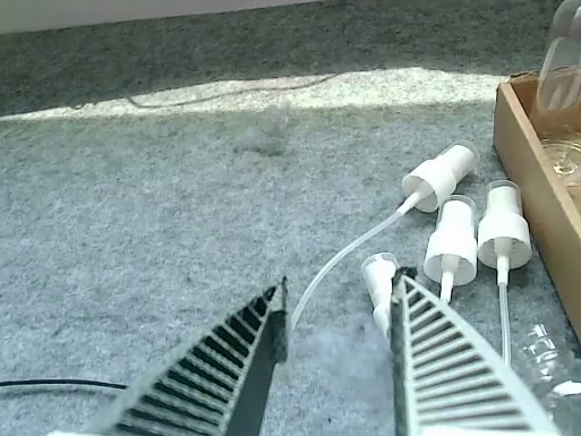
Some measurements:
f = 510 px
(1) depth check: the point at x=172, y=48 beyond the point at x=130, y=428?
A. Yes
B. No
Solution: A.
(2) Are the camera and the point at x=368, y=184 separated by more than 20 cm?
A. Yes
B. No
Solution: A.
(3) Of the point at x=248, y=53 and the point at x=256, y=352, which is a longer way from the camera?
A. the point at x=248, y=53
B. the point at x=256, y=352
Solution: A.
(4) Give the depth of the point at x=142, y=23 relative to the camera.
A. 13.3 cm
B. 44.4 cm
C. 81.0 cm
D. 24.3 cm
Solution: B.
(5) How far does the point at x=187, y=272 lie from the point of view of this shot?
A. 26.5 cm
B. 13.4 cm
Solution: A.
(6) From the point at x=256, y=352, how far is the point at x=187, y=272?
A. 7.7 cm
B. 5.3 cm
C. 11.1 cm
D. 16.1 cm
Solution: D.
